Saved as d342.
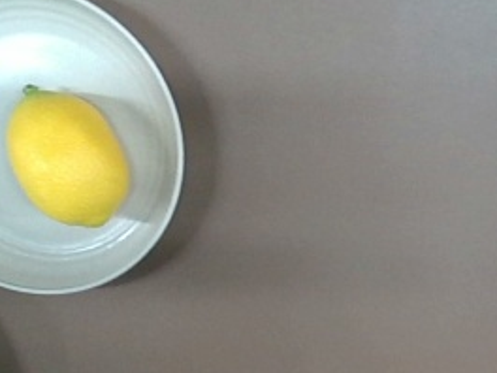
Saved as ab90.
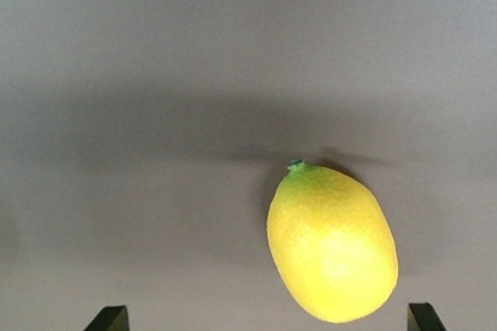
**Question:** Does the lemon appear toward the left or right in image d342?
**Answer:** left

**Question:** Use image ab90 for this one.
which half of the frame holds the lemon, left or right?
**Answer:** right

